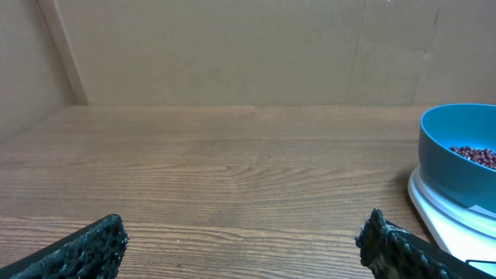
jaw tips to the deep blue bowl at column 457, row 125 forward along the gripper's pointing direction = 9.5 inches.
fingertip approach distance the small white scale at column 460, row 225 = 4.8 inches.
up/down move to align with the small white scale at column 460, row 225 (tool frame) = Down: 4.8 inches.
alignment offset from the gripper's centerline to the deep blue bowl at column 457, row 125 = Right: 11.0 inches and down: 2.2 inches.
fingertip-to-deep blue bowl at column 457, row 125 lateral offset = Right: 11.0 inches.
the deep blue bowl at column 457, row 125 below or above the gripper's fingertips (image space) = Above.
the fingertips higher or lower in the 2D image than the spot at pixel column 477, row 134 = Lower.
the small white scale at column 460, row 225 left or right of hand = Right.
